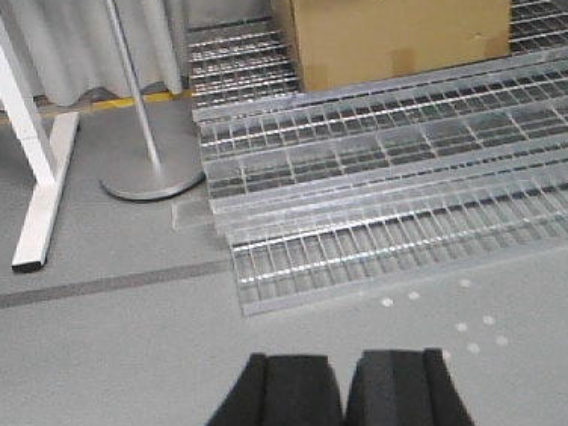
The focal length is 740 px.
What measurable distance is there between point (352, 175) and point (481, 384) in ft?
1.645

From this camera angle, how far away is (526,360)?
4.081 feet

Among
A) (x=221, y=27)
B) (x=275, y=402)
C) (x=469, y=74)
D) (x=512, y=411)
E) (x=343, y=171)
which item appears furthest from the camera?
(x=221, y=27)

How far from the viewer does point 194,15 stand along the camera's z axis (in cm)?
224.4

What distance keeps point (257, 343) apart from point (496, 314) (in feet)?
1.434

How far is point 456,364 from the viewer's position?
123.8 cm

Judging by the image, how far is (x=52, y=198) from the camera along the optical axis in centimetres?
178.5

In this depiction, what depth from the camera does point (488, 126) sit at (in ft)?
5.334

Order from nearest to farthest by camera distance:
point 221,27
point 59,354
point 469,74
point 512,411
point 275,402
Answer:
point 275,402 → point 512,411 → point 59,354 → point 469,74 → point 221,27

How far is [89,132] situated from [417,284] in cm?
109.4

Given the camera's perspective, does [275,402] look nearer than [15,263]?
Yes

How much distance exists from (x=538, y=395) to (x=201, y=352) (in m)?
0.590

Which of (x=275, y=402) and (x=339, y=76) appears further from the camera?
(x=339, y=76)

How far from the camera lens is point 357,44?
160.4cm

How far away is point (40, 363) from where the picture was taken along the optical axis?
4.592 feet

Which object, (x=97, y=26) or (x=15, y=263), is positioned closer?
(x=15, y=263)

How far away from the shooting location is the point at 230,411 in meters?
0.114

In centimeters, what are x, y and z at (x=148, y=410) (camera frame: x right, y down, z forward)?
(-22.5, 33.1, 127.5)

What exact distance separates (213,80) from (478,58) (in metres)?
0.626

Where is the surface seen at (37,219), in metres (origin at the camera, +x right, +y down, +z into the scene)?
(-0.549, 0.015, 1.722)

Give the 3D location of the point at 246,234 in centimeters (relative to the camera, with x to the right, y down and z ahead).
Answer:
(-7.7, 4.5, 155.3)

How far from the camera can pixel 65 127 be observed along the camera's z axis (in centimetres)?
207.3

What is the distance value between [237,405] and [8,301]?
1546 millimetres
